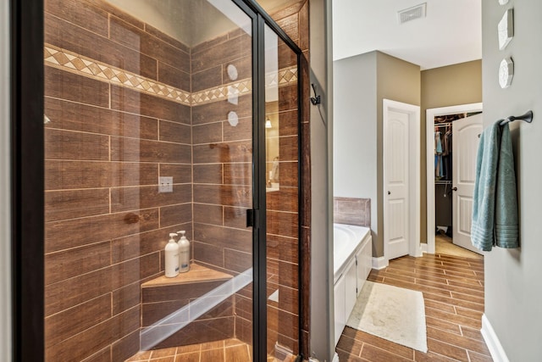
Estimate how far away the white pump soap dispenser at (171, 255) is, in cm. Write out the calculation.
Edge pixels: (171, 232), (171, 277)
Actual size ≈ 28.9 cm
Apparent size = 277 - 232 = 45 px
Focal length ≈ 250 px
Distance from the camera = focal length · actual size / apparent size = 250 · 28.9 / 45 = 160.6 cm
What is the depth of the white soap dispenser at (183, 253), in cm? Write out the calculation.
Edge pixels: (183, 230), (185, 272)
Actual size ≈ 27.2 cm
Apparent size = √((185 - 183)² + (272 - 230)²) = 42 px
Distance from the camera = focal length · actual size / apparent size = 250 · 27.2 / 42 = 161.9 cm
